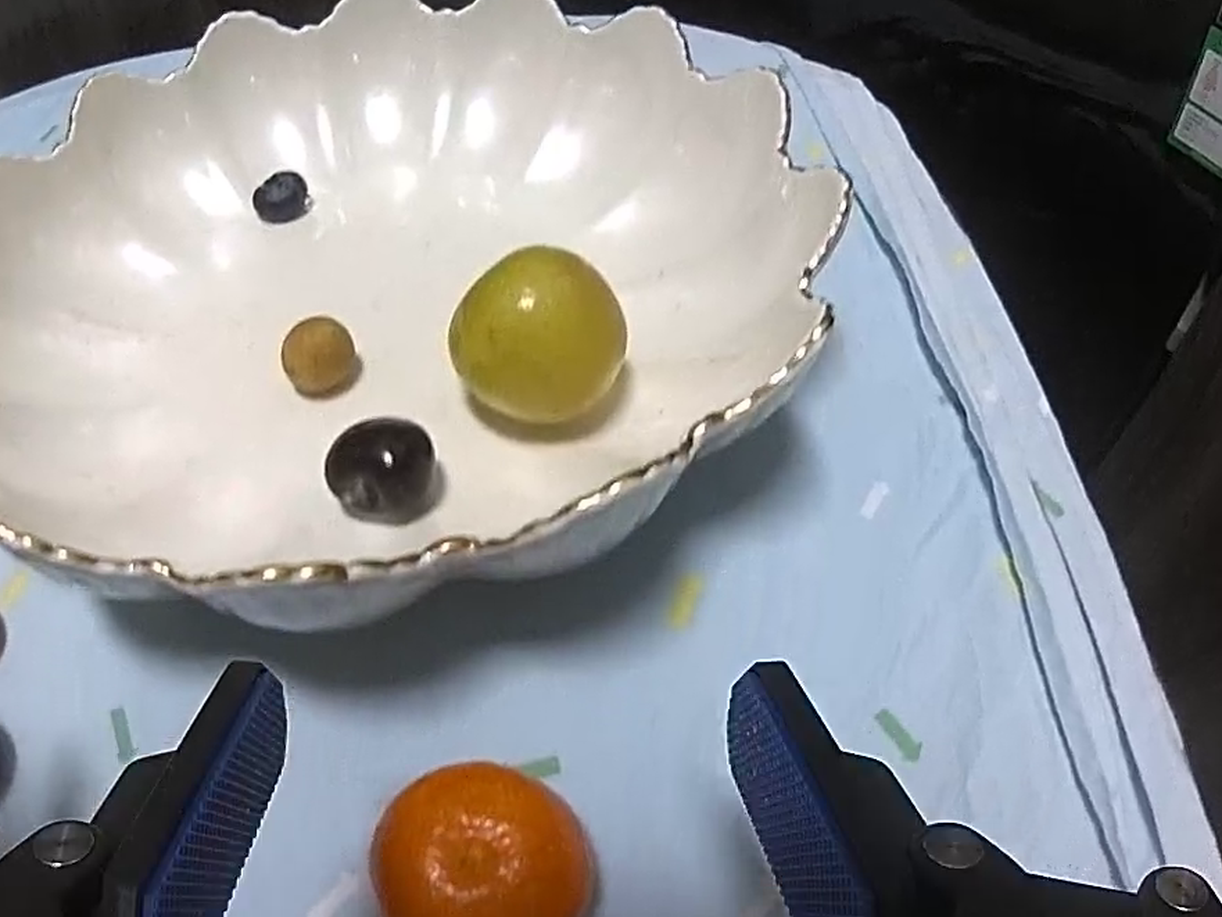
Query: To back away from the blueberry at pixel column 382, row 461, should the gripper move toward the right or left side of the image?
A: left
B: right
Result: B
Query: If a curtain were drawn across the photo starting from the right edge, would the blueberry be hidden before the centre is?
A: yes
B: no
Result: B
